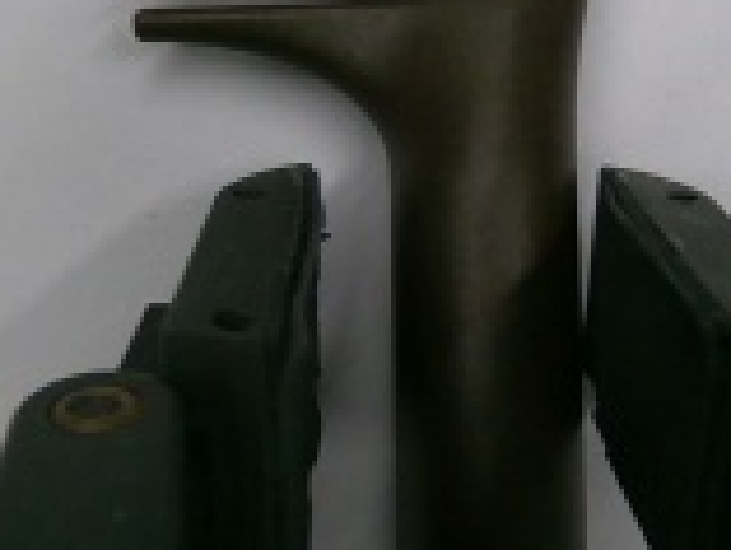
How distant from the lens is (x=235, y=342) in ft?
0.232

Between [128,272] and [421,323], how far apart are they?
0.035m

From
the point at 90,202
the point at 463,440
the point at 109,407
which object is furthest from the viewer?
the point at 90,202

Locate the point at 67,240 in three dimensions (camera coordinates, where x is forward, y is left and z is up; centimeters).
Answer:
(10.9, 3.2, 0.4)

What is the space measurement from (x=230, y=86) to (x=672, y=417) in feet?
0.193

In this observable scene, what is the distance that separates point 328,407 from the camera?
11.0 cm

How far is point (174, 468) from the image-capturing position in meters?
0.061

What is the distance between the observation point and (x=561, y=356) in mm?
91

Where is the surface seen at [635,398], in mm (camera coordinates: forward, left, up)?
(84, -23, -10)

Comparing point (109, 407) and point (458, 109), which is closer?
point (109, 407)

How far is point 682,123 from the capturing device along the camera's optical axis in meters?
0.111

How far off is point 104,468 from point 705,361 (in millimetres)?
42

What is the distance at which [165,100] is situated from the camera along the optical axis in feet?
0.358

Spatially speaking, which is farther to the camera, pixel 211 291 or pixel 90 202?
pixel 90 202

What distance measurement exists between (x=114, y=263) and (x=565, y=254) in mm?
48

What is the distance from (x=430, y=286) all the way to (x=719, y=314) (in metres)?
0.028

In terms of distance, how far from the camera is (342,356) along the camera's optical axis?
0.361ft

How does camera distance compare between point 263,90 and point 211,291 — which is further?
point 263,90

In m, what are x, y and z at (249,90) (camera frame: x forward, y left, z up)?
(0.109, 0.013, 0.020)

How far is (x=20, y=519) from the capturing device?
0.183 feet

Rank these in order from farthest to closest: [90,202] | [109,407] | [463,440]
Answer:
[90,202]
[463,440]
[109,407]

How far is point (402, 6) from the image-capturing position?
0.093 metres
